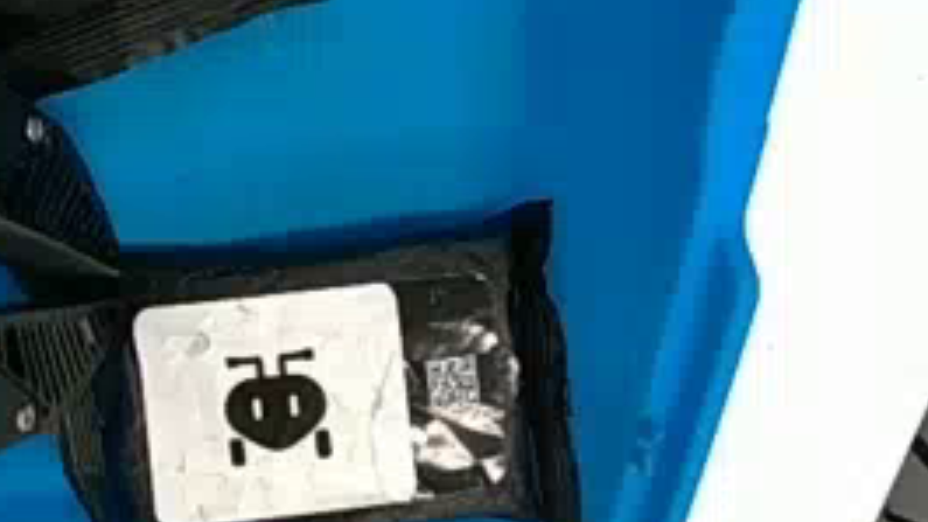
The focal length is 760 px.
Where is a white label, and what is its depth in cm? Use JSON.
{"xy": [351, 408], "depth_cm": 18.9}
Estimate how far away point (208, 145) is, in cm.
19.2
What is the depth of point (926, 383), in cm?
31.4
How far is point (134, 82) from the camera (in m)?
0.181
